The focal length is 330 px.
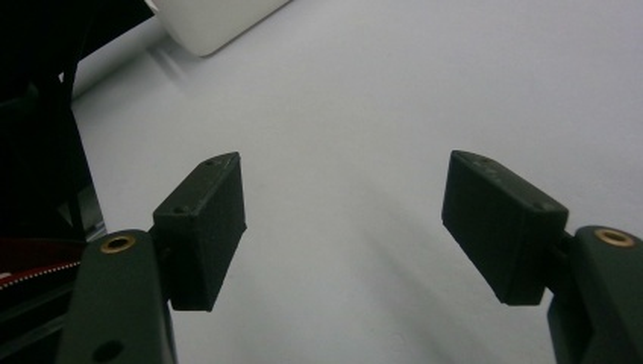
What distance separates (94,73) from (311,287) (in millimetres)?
449

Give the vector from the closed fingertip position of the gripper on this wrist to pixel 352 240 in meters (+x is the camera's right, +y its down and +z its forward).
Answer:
(0.008, 0.024, 0.059)

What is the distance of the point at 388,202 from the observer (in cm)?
17.9

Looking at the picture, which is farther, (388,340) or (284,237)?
(284,237)

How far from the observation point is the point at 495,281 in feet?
0.27

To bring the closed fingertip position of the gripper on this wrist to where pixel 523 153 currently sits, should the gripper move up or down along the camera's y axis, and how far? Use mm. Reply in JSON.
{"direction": "up", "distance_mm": 21}

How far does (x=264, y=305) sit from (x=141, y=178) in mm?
166

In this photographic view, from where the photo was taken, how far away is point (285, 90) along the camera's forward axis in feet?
0.90

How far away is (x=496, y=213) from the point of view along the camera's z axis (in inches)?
3.20

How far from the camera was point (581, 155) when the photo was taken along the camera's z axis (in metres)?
0.16

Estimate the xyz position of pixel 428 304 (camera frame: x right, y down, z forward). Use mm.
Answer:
(46, 53, 141)

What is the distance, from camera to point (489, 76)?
0.21 meters

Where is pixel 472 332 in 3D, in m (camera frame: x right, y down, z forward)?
(0.060, 0.060, 0.130)

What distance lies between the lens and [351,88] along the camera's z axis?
9.80 inches

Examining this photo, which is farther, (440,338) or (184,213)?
(440,338)

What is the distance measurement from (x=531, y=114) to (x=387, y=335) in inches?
5.70

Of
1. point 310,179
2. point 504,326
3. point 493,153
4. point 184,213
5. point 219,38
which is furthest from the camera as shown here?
point 219,38

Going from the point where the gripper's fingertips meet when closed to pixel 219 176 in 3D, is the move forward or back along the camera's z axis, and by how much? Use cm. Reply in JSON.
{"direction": "back", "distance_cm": 2.5}

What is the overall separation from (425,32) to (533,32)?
0.07 meters

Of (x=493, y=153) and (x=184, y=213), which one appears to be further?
(x=493, y=153)

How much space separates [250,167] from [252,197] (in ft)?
0.09

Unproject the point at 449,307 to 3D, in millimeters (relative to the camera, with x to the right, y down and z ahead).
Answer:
(54, 53, 138)

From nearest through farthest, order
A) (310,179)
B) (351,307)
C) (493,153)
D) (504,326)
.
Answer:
(504,326) < (351,307) < (493,153) < (310,179)

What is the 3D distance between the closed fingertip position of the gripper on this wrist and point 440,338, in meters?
0.07

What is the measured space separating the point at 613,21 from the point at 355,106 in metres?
0.17

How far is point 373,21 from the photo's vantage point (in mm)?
299

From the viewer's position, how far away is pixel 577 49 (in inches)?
8.03
